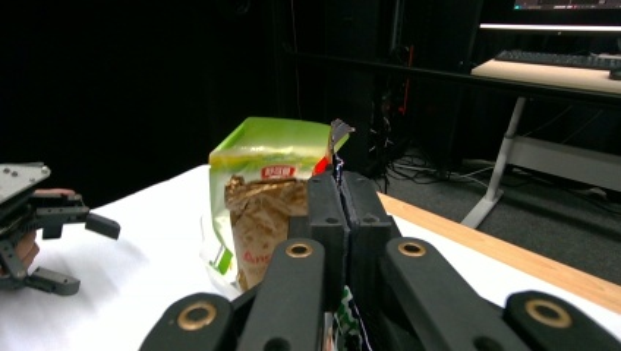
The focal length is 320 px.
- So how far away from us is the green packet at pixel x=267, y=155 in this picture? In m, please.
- 0.34 m
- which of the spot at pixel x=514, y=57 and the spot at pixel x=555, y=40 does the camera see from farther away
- the spot at pixel x=555, y=40
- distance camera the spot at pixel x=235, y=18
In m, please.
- 1.33 m
